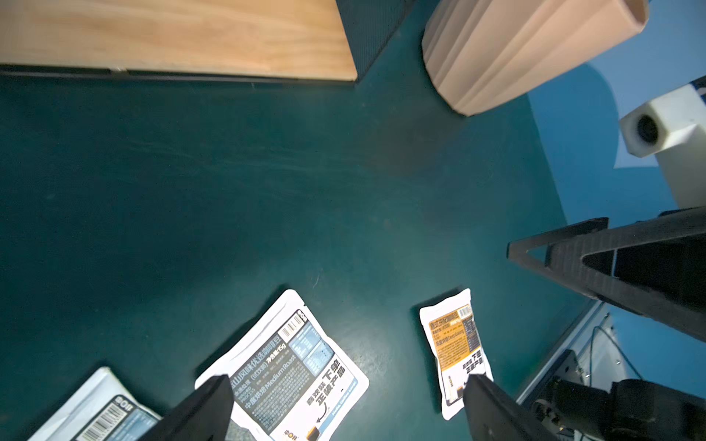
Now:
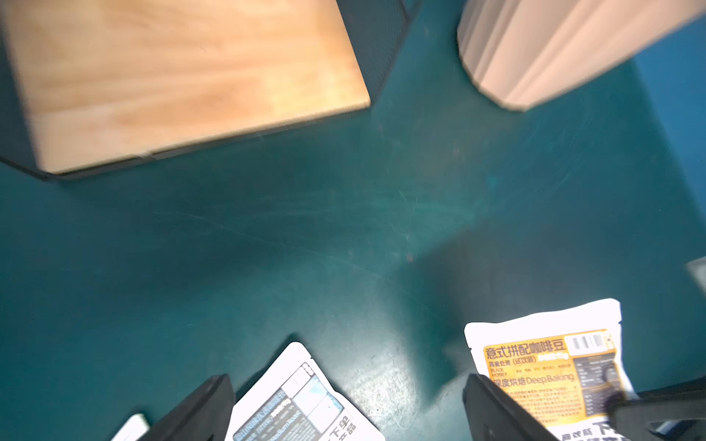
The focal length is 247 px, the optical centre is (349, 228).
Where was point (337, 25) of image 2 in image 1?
[331, 2]
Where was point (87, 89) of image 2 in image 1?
out of view
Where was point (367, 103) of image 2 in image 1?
[355, 80]
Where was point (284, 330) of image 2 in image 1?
[275, 280]
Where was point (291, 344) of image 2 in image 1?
[286, 291]
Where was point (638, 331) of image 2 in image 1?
[530, 291]
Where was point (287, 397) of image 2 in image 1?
[283, 342]
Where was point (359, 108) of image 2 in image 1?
[347, 82]
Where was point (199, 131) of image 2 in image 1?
[190, 62]
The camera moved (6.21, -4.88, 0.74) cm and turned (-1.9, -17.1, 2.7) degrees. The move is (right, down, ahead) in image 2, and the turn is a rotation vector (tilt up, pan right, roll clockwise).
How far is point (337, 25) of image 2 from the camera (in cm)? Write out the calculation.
Match in image 1: (331, 2)
Lens distortion: small, but non-square pixels can throw off triangulation
Depth by eye: about 25.7 cm
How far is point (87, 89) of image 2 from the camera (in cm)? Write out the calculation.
Match in image 1: out of view, so can't triangulate
Depth by eye: about 20.6 cm
